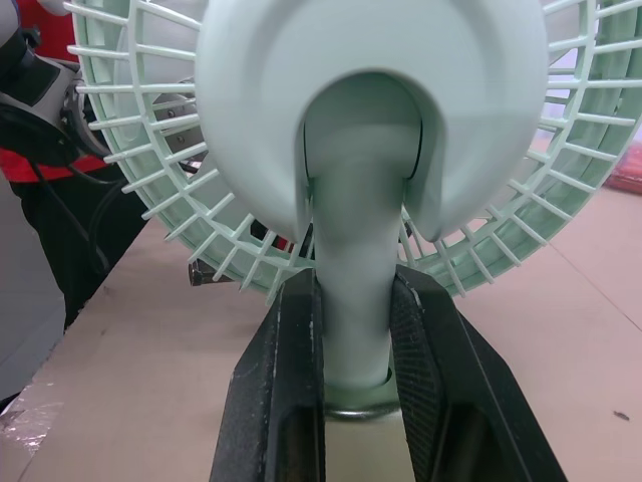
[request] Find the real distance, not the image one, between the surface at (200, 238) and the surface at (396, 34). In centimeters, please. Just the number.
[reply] 7.1
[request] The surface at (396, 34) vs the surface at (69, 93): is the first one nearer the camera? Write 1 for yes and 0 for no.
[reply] 1
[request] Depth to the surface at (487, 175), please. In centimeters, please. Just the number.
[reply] 6.2
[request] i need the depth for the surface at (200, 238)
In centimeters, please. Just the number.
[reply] 10.4
